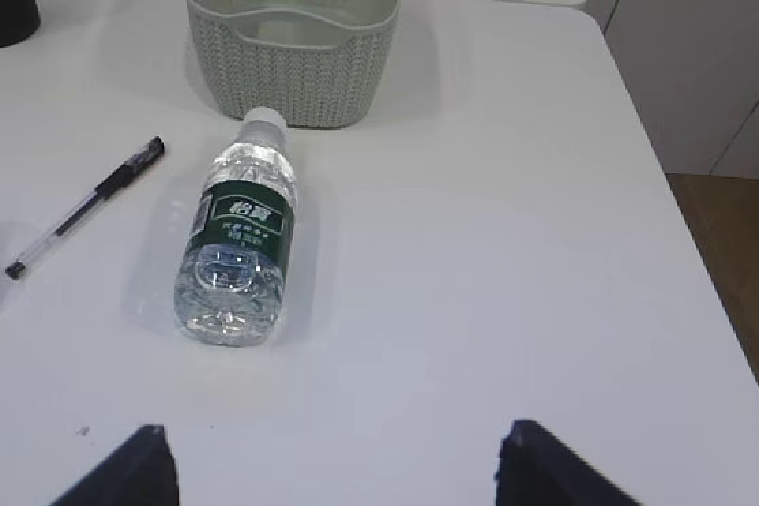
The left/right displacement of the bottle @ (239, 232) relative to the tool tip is 4.8 centimeters left.
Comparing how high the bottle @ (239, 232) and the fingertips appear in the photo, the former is higher.
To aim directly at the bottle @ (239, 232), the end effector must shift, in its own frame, down.
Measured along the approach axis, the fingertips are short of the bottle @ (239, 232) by 25.7 centimeters.
